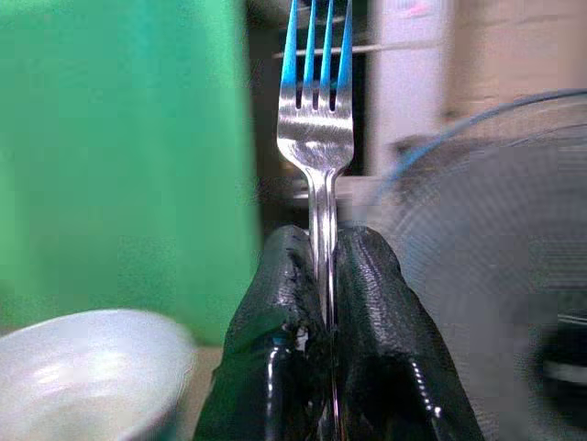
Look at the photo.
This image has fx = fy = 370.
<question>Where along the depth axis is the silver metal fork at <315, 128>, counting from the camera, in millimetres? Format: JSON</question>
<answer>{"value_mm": 117}</answer>
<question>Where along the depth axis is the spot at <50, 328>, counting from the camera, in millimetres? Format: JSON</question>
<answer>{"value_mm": 289}</answer>
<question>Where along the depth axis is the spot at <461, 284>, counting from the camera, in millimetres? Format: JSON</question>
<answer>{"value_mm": 292}</answer>
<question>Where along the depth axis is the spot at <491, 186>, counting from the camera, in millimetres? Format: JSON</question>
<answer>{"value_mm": 279}</answer>
